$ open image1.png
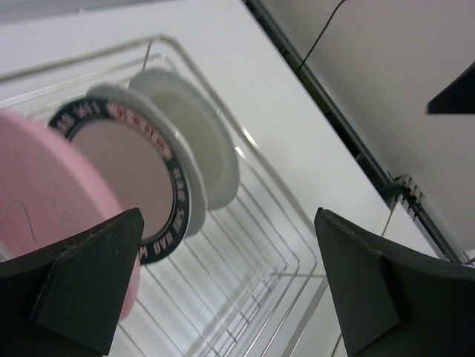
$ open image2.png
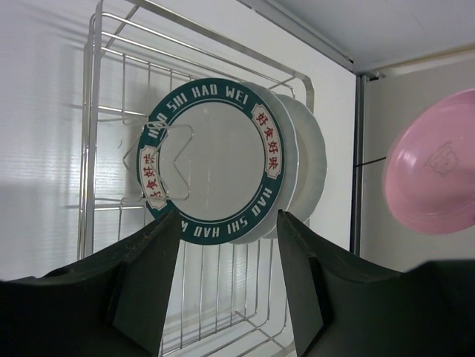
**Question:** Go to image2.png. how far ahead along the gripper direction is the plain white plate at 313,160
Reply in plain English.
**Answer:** 14.2cm forward.

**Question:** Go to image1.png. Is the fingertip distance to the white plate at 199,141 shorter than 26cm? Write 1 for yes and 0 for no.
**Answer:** 1

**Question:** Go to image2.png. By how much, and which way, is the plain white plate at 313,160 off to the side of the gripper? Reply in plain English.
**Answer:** Just about 9.0cm right.

